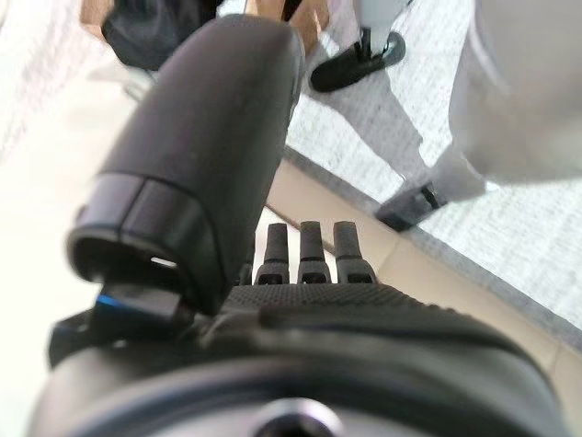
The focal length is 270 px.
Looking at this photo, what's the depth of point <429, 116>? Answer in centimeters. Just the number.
57.6
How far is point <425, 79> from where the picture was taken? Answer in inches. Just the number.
22.8
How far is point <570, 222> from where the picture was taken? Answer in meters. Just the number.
0.523
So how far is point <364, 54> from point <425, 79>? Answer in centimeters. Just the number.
13.1
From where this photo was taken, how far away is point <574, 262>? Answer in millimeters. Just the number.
524
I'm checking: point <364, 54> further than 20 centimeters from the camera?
yes
